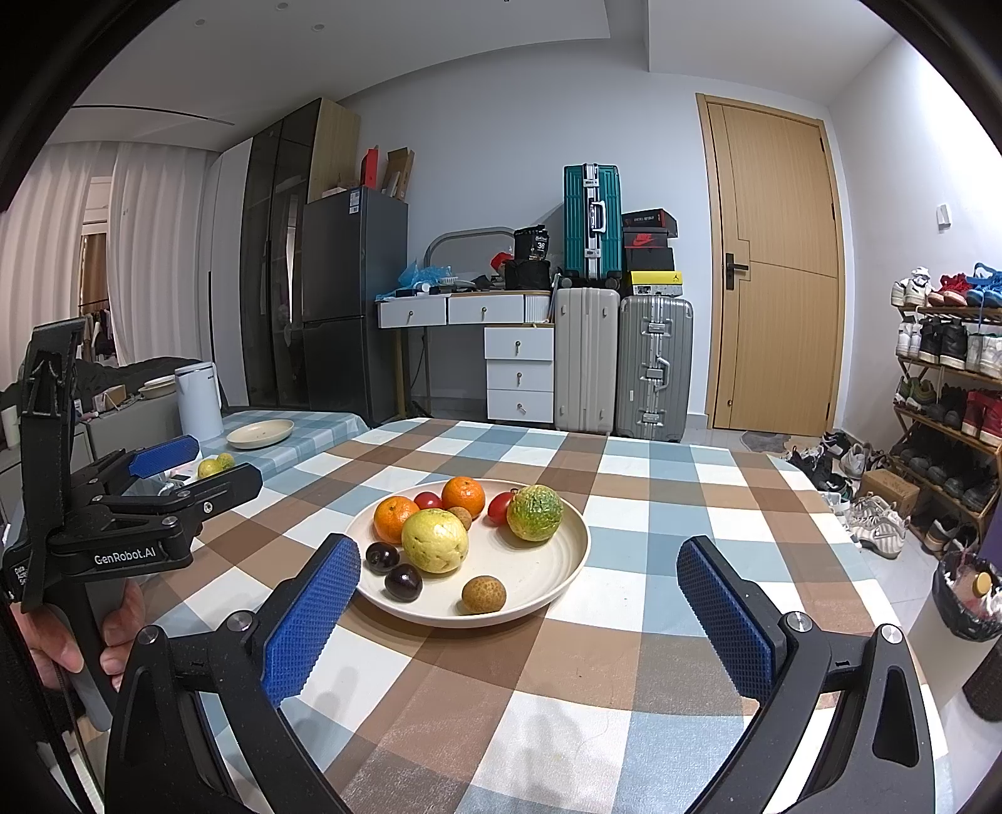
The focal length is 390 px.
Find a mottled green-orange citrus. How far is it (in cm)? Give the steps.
Pixel: (534, 512)
Edges: (523, 541), (542, 485)
Apparent size = sqrt((542 - 523)^2 + (541 - 485)^2) = 59 px
Actual size: about 5.0 cm
Distance = focal length * actual size / apparent size = 390 * 5.0 / 59 = 33.1 cm
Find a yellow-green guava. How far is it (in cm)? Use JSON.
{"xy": [436, 540], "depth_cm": 26.1}
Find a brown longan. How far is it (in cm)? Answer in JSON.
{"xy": [484, 593], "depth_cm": 23.3}
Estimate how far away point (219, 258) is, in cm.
227.6
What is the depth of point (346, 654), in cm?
19.6
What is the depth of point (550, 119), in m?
1.881
